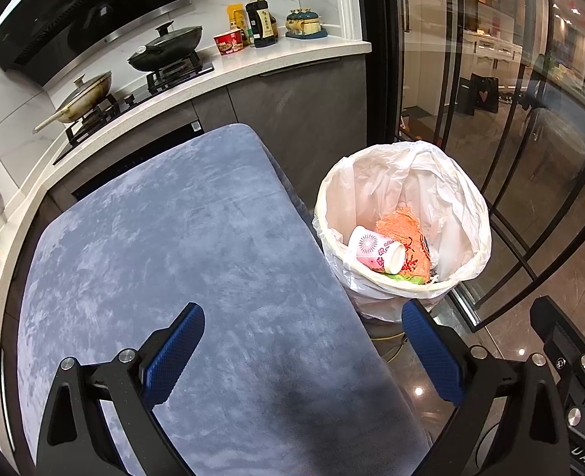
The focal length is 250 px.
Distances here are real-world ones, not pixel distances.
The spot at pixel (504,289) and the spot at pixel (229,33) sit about 143.1 cm from each other.
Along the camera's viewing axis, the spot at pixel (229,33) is 75.8 cm out.
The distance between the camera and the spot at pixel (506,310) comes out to 55.0 cm.
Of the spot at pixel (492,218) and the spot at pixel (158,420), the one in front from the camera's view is the spot at pixel (158,420).
